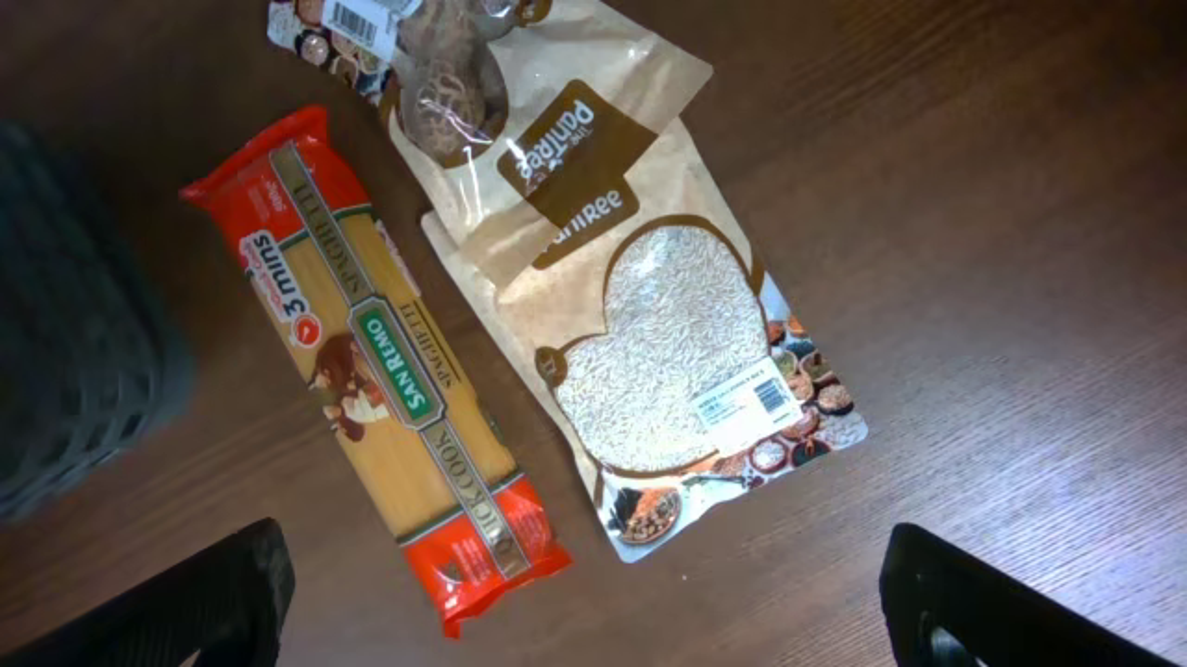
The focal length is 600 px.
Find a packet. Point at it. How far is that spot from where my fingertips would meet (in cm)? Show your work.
Where the fingertips would meet: at (586, 553), depth ≈ 9.5 cm
Packet: at (282, 195), depth ≈ 34.2 cm
Ahead = object depth − fingertip depth = 34.2 − 9.5 = 24.7 cm
Right of the fingertips ≈ -17.4 cm
Down from the fingertips ≈ -11.3 cm
Distance = √(ahead² + right² + down²) = √(24.7² + (-17.4)² + (-11.3)²) = 32.3 cm
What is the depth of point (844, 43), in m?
0.333
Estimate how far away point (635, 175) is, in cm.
33.6
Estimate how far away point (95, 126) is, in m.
0.392
